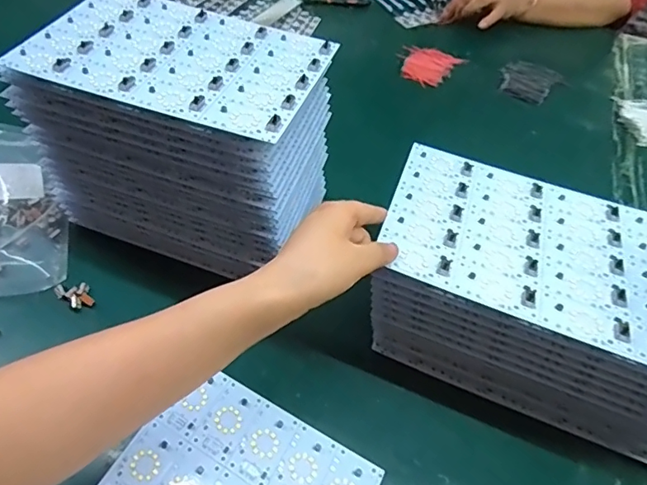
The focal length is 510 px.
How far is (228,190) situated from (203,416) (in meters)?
0.177

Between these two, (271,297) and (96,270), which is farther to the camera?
(96,270)

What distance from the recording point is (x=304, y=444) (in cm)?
38.9

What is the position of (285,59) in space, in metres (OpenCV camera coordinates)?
(-0.034, -0.153, 0.422)

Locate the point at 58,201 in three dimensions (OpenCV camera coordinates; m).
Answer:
(-0.269, -0.041, 0.479)

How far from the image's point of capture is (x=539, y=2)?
91.6 centimetres

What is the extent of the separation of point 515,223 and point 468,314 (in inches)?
3.88

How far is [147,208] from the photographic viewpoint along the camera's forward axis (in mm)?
452

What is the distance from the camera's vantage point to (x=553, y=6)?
927 mm

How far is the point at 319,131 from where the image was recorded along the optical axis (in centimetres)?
49.1

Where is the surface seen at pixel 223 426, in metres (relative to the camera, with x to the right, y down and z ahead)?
(-0.077, 0.139, 0.384)

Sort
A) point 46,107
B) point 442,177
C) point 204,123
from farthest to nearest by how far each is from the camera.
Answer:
point 442,177 → point 46,107 → point 204,123

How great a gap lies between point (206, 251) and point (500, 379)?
27.3cm

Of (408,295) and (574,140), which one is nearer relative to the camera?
(408,295)

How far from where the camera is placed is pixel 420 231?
16.71 inches

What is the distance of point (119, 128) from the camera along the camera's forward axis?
15.08 inches

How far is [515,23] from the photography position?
3.137 feet

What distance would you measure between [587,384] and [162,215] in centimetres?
36.1

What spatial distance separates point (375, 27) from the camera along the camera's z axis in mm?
885

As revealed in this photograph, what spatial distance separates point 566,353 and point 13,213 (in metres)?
0.502

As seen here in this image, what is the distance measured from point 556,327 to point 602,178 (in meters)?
0.414

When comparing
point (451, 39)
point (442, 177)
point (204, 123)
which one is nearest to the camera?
point (204, 123)

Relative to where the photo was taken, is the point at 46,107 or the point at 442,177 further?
the point at 442,177
